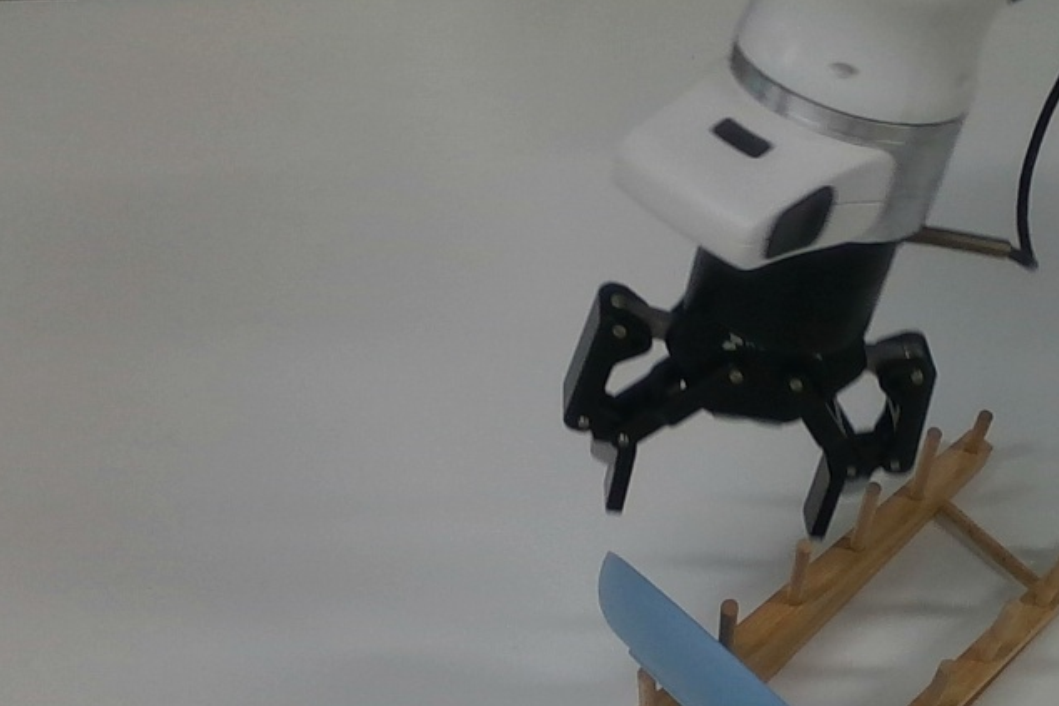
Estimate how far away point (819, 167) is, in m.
0.489
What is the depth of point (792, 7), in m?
0.487
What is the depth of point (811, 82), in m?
0.491
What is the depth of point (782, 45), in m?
0.492
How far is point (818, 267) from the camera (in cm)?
53.9
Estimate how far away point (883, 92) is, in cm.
48.9
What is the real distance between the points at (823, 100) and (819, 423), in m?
0.155
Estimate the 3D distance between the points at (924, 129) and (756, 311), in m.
0.093
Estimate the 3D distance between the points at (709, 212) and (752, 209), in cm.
1.5
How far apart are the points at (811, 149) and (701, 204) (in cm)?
4.3
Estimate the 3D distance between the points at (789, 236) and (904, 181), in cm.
5.1
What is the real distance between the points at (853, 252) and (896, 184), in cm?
3.6
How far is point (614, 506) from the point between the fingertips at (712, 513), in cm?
4.7
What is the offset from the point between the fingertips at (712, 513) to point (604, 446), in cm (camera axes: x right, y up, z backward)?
-4.5, 2.8, 3.9
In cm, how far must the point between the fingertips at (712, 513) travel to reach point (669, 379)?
7.1
